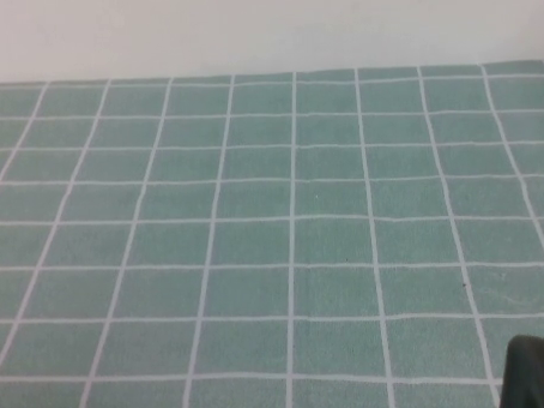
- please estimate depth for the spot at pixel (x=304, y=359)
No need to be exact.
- It's roughly 36 centimetres from the lens.
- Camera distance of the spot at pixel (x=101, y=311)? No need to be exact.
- 39 centimetres.
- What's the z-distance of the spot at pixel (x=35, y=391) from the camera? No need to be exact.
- 35 centimetres or so.
